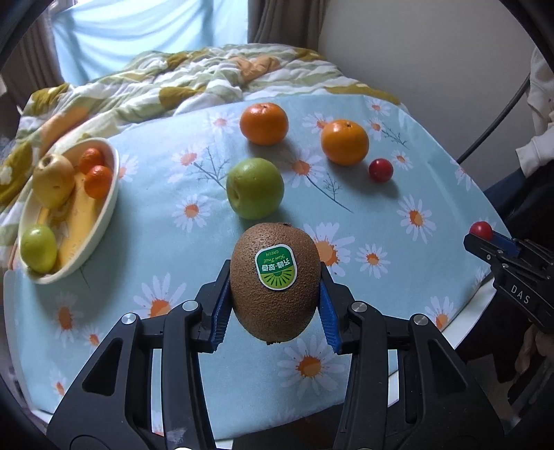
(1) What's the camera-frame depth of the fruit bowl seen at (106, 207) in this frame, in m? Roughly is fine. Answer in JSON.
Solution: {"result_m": 0.15}
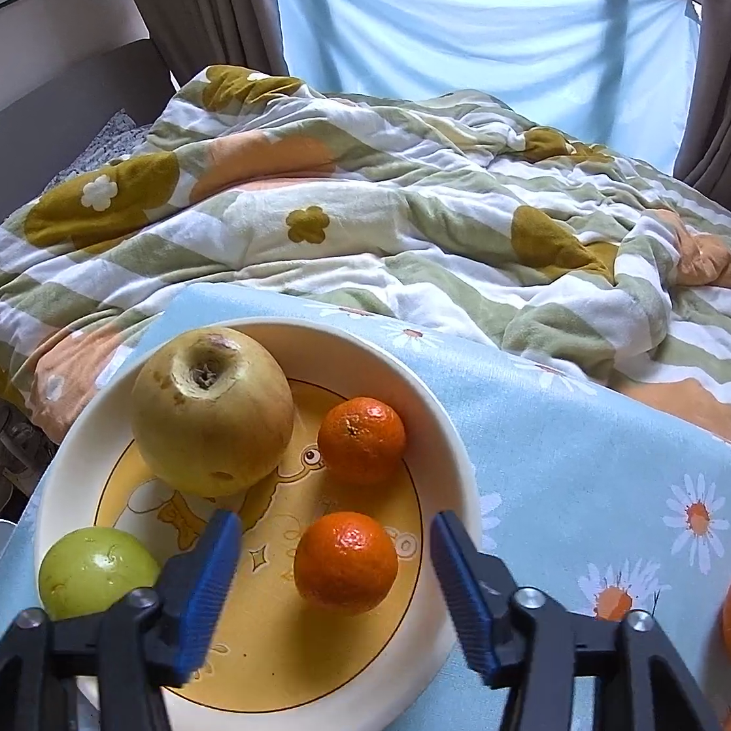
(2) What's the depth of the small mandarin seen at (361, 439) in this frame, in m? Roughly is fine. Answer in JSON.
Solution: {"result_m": 0.15}
